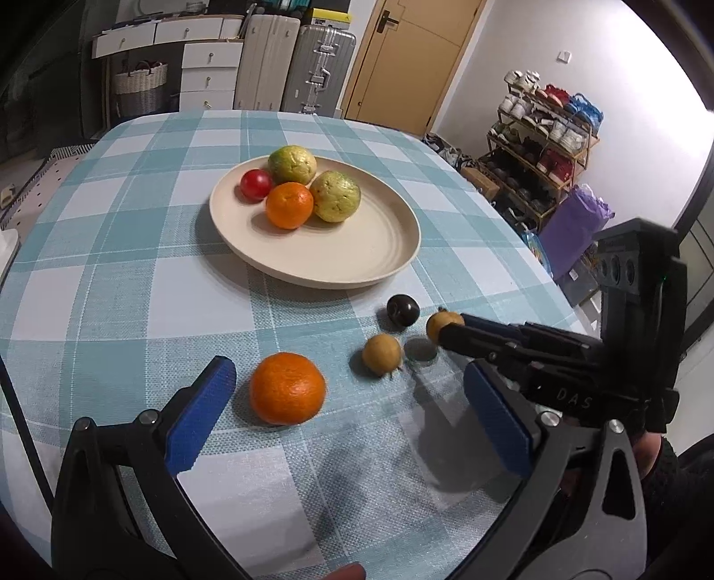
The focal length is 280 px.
the depth move for the cloth seen at (125, 291) to reach the round cream plate seen at (363, 250), relative to the camera, is farther
To reach the round cream plate seen at (363, 250), the cloth seen at (125, 291) would have to move horizontally in the image, toward the right.
Left/right direction to push the orange seen at (288, 389) to the cloth seen at (125, 291): left.
The vertical direction in the picture that takes the cloth seen at (125, 291) to the orange seen at (288, 389) is down.
Left/right direction to push the wrinkled yellow-green round fruit seen at (335, 192) to the cloth seen at (125, 291): left.
The vertical direction in the picture that takes the wrinkled yellow-green round fruit seen at (335, 192) to the cloth seen at (125, 291) is down.
Considering only the image's vertical axis, the way the round cream plate seen at (363, 250) lies from the orange seen at (288, 389) is up.
Compared with the round cream plate seen at (363, 250), the orange seen at (288, 389) is, in distance from the camera, closer.
